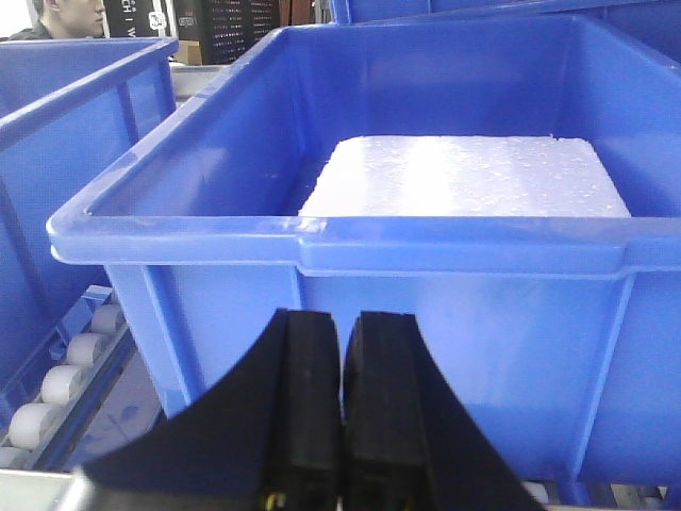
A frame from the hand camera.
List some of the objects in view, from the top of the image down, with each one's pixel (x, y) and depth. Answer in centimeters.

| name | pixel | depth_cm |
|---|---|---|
| blue plastic bin | [69, 110] | 41.4 |
| white foam block | [387, 175] | 46.1 |
| blue plastic bin | [560, 338] | 23.6 |
| roller conveyor | [100, 396] | 38.6 |
| roller conveyor | [275, 433] | 7.5 |

